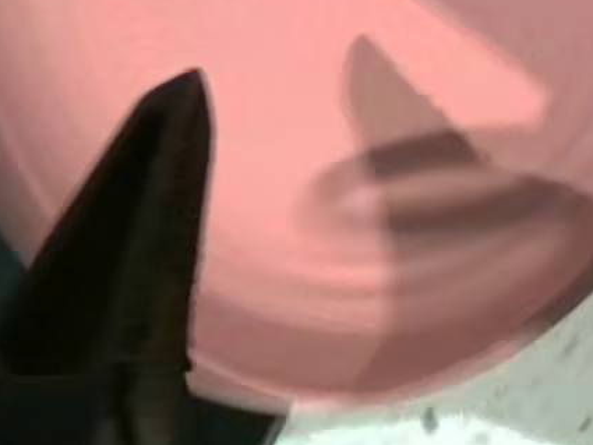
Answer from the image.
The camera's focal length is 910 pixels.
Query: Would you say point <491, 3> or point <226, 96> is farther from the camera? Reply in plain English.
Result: Between point <491, 3> and point <226, 96>, the greater distance from the camera belongs to point <226, 96>.
